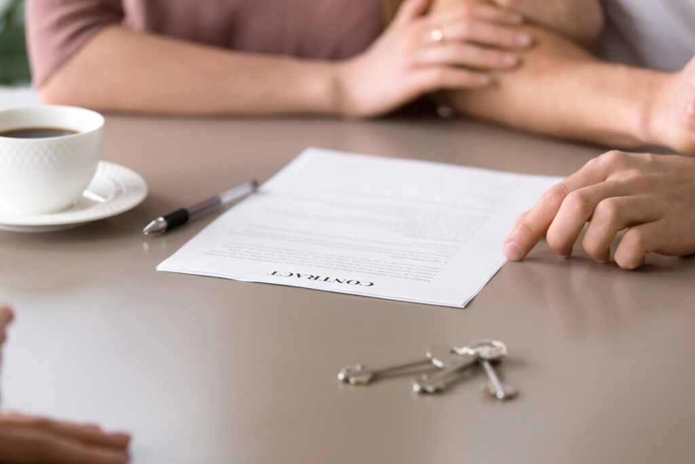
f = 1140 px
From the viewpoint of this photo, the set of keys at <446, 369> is 0.64 m away.
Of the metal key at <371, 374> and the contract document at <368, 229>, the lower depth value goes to the metal key.
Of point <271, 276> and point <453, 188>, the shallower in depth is point <271, 276>.
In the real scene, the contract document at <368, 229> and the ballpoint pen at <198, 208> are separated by 0.13 m, point to point.
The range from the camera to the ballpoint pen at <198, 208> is 0.84 m.
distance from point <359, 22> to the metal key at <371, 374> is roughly 0.64 m
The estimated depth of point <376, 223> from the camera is 0.83 m.
